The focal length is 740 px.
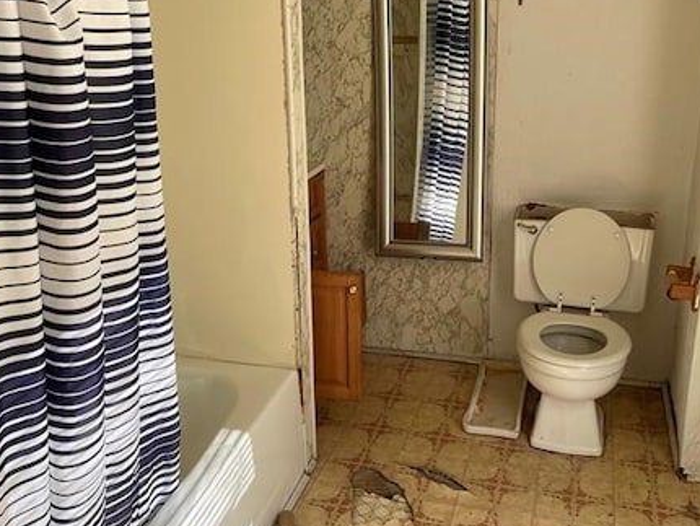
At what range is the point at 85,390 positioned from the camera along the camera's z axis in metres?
1.20

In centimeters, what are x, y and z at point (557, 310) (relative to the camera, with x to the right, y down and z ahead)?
(77, 17, 277)

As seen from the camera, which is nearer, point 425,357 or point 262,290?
point 262,290

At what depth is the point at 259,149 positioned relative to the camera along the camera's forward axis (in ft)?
7.02

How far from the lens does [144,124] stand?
1.36m

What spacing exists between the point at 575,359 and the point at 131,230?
5.35 ft

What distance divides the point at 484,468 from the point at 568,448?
310mm

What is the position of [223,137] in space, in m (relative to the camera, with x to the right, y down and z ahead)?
(-0.37, -0.37, 2.17)

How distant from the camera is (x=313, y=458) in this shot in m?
2.50

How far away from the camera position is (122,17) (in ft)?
3.93

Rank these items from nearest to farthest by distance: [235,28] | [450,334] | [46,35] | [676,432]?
1. [46,35]
2. [235,28]
3. [676,432]
4. [450,334]

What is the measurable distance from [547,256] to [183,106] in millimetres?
1403

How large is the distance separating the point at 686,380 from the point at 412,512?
97cm

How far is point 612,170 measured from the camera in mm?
2750

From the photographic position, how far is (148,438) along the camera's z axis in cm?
154

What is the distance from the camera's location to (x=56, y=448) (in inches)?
47.8

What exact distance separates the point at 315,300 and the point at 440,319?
85cm

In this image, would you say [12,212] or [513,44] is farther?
[513,44]

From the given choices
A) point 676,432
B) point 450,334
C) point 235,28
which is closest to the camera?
point 235,28

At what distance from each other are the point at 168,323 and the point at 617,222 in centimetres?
181

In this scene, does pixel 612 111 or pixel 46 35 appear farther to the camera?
pixel 612 111

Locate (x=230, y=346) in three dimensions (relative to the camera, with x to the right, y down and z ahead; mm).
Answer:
(-379, 262, 2362)

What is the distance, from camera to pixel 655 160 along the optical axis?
106 inches
